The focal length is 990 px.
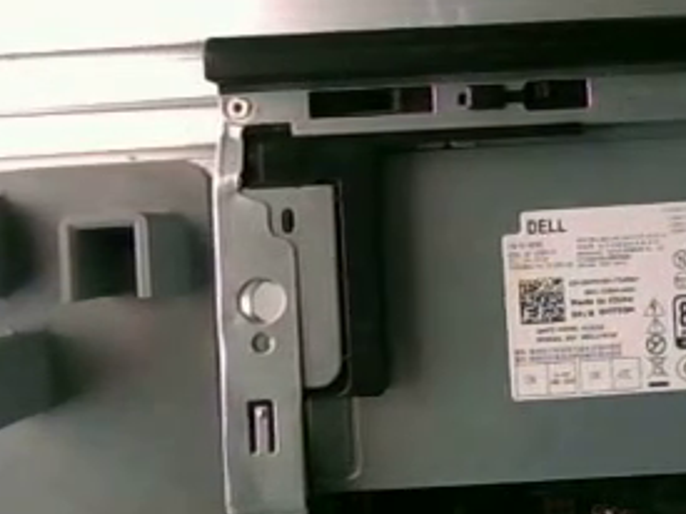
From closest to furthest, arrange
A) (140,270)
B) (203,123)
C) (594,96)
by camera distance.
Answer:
(594,96)
(140,270)
(203,123)

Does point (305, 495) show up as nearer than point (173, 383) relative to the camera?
Yes

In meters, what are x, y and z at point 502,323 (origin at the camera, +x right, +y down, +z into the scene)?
(0.036, 0.015, 0.221)

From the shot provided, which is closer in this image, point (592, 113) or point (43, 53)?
point (592, 113)

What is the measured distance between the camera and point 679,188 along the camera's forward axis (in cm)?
21.4

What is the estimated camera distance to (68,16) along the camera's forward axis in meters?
0.398

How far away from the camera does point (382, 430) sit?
22.6 cm

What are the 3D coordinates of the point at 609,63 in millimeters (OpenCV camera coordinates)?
(57, -41, 204)

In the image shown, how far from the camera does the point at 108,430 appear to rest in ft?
1.299

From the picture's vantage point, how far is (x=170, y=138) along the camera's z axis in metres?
0.394

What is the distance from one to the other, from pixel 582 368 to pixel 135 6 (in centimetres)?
25.1

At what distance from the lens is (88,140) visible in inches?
15.70

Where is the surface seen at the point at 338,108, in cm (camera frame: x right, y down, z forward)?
(-0.1, -3.2, 21.6)

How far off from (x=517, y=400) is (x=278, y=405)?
0.172 feet

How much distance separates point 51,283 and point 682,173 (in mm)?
262

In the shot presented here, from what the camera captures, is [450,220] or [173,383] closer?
[450,220]

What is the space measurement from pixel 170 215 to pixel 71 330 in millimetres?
63

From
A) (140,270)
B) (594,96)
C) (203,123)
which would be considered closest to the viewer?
(594,96)

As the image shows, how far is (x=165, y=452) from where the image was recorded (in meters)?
0.394

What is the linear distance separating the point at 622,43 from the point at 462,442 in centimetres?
9.5

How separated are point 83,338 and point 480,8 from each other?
196mm

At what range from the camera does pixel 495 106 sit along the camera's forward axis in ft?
0.686

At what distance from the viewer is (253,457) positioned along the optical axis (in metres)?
0.217
